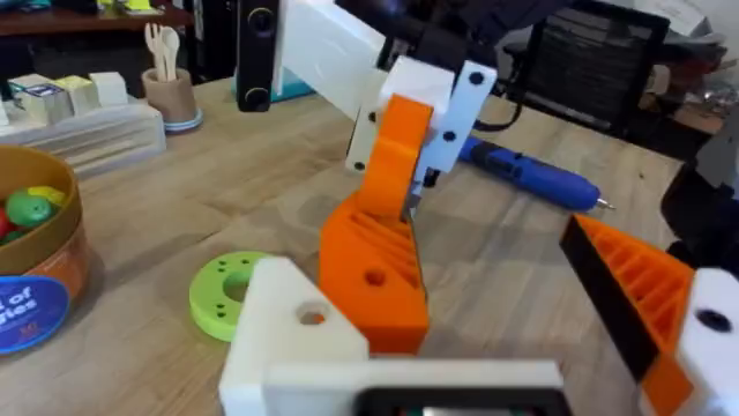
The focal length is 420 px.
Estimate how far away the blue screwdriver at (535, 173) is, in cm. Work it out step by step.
True size ≈ 4.4 cm
Edge pixels: (529, 191), (541, 161)
Size in pixels = sqrt((541 - 529)^2 + (191 - 161)^2) = 32 px
Distance = focal length * true size / size in pixels = 420 * 4.4 / 32 = 57.8 cm
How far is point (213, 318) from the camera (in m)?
0.32
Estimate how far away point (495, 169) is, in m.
0.61
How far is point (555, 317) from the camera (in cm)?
40.5
